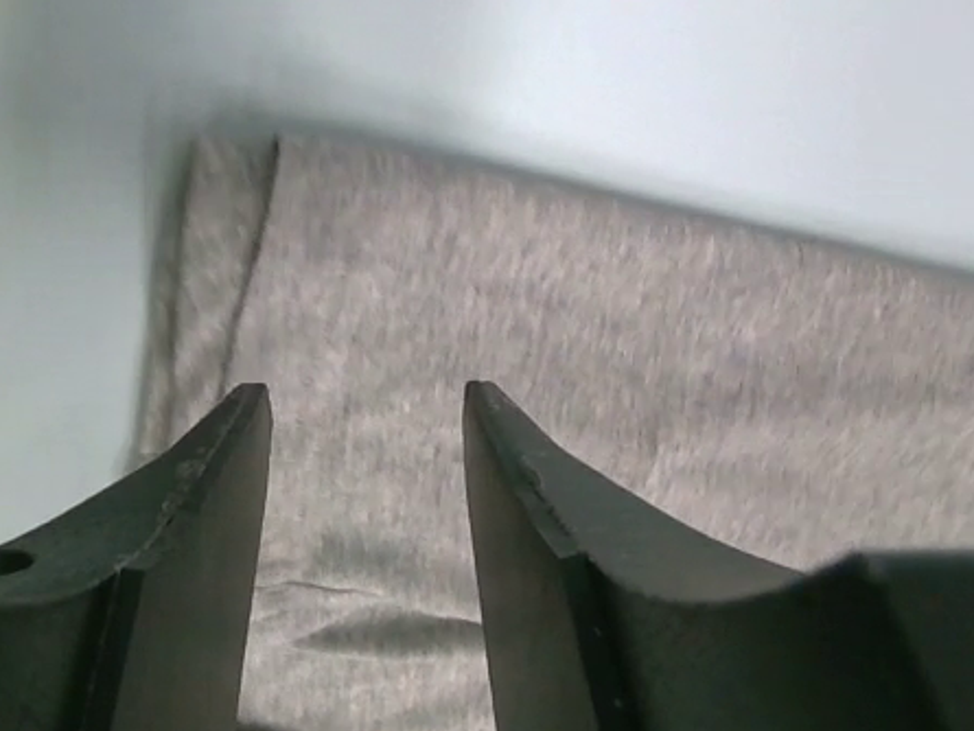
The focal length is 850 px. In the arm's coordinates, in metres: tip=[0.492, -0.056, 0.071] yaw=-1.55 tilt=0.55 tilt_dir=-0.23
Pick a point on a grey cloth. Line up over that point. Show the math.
Grey cloth: pixel (815, 399)
Spot straight below the gripper: (335, 289)
Offset right in the picture ≈ 0.127 m
Offset up in the picture ≈ -0.039 m
Picture right, in the arm's axes = (cos(yaw), sin(yaw)) = (cos(-1.55), sin(-1.55)) = (0.021, -1.000)
Picture up, in the arm's axes = (-sin(yaw), cos(yaw)) = (1.000, 0.021)
Move = offset right * picture right + offset up * picture up = 0.127 * (0.021, -1.000) + (-0.039) * (1.000, 0.021) = (-0.036, -0.128) m
Goal = tip + move = (0.492, -0.056) + (-0.036, -0.128) = (0.456, -0.184) m
Length of the move = sqrt((-0.036)^2 + (-0.128)^2) = 0.133 m
Lined up before the move (within 0.02 m)? 0.133 >= 0.02, so no
